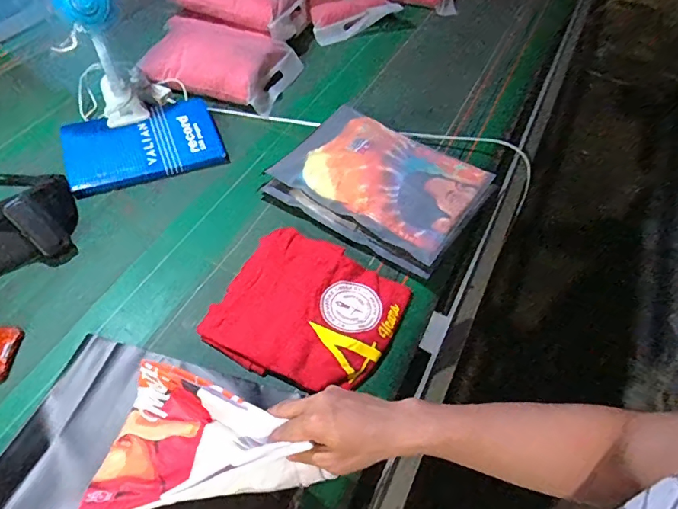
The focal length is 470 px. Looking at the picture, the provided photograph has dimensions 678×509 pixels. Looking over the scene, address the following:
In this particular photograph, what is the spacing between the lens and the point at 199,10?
3.566ft

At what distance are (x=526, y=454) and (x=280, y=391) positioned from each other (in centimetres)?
31.7

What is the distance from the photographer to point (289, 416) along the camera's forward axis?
496 mm

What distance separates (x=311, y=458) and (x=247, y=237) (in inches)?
16.65

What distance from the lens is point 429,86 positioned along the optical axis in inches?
48.55

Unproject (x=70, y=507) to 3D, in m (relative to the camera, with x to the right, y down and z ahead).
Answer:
(-0.316, 0.296, 0.534)

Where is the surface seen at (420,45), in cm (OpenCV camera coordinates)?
(20.6, -53.5, 122.5)

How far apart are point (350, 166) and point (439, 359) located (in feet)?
1.174

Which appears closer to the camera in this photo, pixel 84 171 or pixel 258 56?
pixel 84 171

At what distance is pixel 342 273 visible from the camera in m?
0.747

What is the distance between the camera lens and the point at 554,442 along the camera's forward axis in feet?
1.493

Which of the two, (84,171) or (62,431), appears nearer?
(62,431)

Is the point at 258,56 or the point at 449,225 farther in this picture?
the point at 258,56

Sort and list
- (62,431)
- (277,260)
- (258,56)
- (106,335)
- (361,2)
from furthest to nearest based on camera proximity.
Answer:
(361,2)
(258,56)
(277,260)
(106,335)
(62,431)

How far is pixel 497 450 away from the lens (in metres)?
0.463

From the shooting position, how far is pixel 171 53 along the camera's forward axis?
1.007m

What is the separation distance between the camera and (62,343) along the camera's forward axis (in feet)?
2.147

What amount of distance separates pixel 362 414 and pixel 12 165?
987 millimetres

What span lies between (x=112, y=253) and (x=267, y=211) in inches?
10.66

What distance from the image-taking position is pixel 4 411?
57.8cm

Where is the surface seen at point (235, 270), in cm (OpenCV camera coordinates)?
(-17.0, 2.6, 75.5)

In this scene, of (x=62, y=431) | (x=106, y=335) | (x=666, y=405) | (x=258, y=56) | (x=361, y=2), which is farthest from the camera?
(x=666, y=405)

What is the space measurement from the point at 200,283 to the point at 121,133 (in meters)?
0.381
